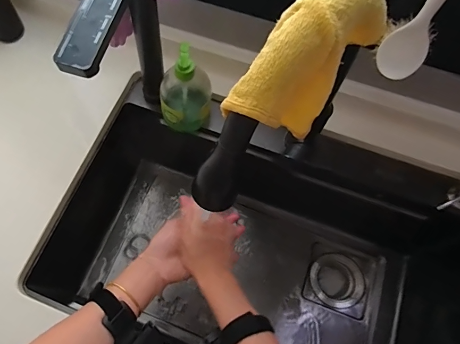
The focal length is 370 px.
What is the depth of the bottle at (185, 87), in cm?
58.8
